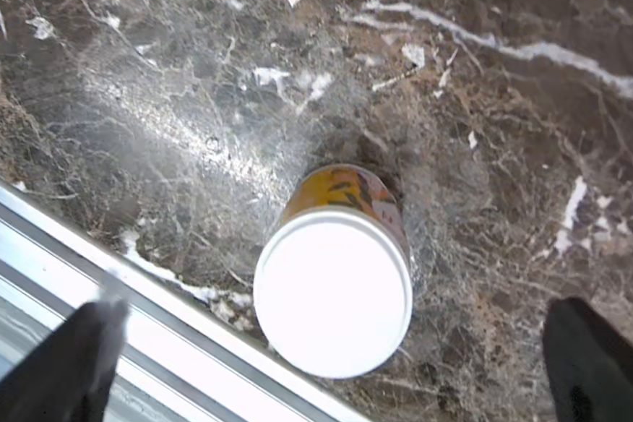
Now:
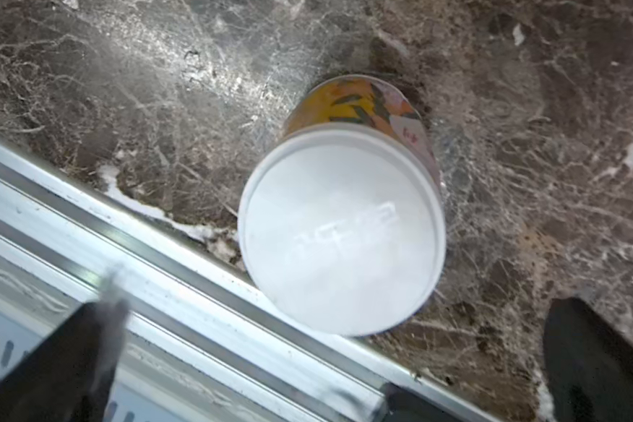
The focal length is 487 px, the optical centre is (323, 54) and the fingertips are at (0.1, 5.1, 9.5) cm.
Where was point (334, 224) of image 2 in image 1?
[328, 289]
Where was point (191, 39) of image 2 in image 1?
[212, 127]
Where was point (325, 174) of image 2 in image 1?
[323, 247]
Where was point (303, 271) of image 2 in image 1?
[302, 324]
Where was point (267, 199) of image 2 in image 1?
[276, 266]
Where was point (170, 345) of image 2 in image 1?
[168, 400]
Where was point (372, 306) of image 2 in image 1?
[354, 355]
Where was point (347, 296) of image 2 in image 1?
[334, 348]
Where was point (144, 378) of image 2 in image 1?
out of view
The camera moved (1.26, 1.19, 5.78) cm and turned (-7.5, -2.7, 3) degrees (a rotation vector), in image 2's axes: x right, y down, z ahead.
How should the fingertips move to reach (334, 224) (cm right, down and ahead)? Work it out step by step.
Match in image 1: (328, 289)
Lens distortion: small
Corrected for the turn = (328, 289) rotated by (7.5, 2.7, -3) degrees = (360, 214)
Disparity in x = 360 − 334 = 26 px
Pixels from centre = 360 − 323 = 37 px
Depth = (focal length × move right − pixels from centre × move ahead) / disparity = (487 × 1.26 − 37 × 5.78) / 26 = (613.62 − 213.86) / 26 = 399.76 / 26 = 15.4 cm
Right of the camera ≈ 0.3 cm
Down from the camera ≈ 5.0 cm
Offset = (right, down, depth) − fingertips = (0.3, 5.0, 15.4) − (0.1, 5.1, 9.5) = (0.2, -0.1, 5.9) cm
Between the fingers? no
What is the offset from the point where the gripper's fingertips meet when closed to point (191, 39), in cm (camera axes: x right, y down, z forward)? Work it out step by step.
Match in image 1: (212, 127)
Lens distortion: small
Corrected for the turn = (212, 127) rotated by (7.5, 2.7, -3) degrees = (239, 67)
Disparity in x = 239 − 191 = 48 px
Pixels from centre = 239 − 323 = -84 px
Depth = (focal length × move right − pixels from centre × move ahead) / disparity = (487 × 1.26 − (-84) × 5.78) / 48 = (613.62 − (-485.52)) / 48 = 1099.14 / 48 = 22.9 cm
Right of the camera = (x − centre x) × depth / focal length = (191 − 323) × 22.9 / 487 = -6.2 cm
Down from the camera = (y − centre y) × depth / focal length = (39 − 54) × 22.9 / 487 = -0.7 cm
Offset = (right, down, depth) − fingertips = (-6.2, -0.7, 22.9) − (0.1, 5.1, 9.5) = (-6.3, -5.8, 13.4) cm
Between the fingers? no
